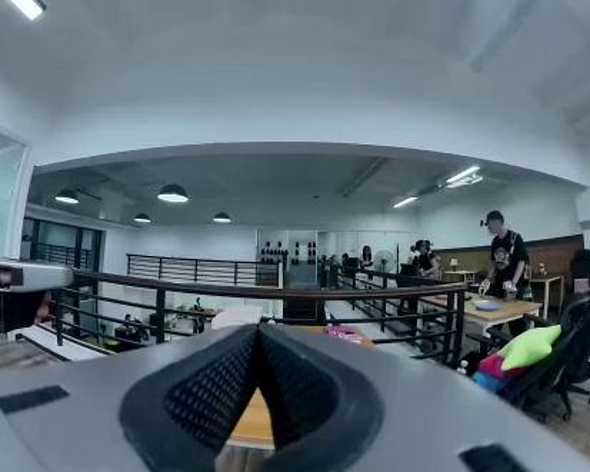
How far is the surface at (257, 143) from the surface at (192, 138)?
[A] 26 centimeters
[B] 123 centimeters
[C] 12 centimeters
[D] 57 centimeters
D
Which object has the greater depth, the surface at (210, 152) or the surface at (337, 212)?
[A] the surface at (337, 212)
[B] the surface at (210, 152)
A
camera to the surface at (257, 143) distance pls
[A] 160 centimeters
[B] 295 centimeters
A
distance camera the surface at (445, 118)
[A] 176 centimeters
[B] 303 centimeters
A
